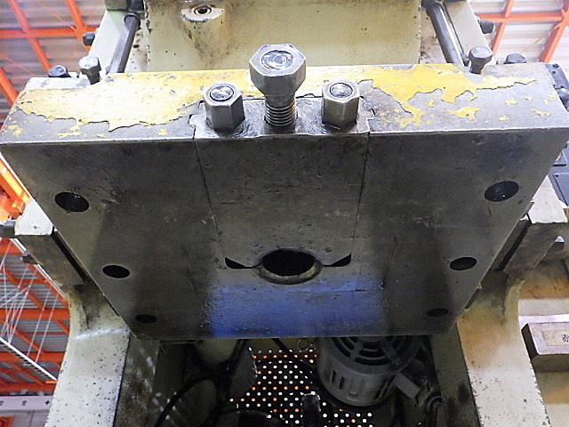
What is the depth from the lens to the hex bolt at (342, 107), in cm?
31.6
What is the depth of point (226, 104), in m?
0.307
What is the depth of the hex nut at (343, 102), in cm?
31.6
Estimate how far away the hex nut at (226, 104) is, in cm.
31.8
